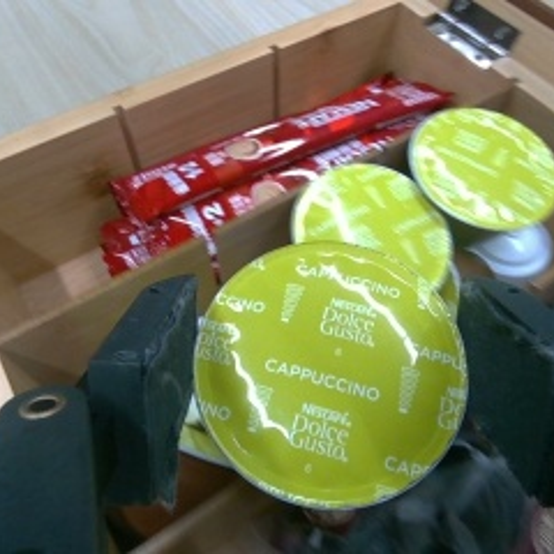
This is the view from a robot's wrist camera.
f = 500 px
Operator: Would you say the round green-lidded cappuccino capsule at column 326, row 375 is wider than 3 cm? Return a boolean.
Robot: True
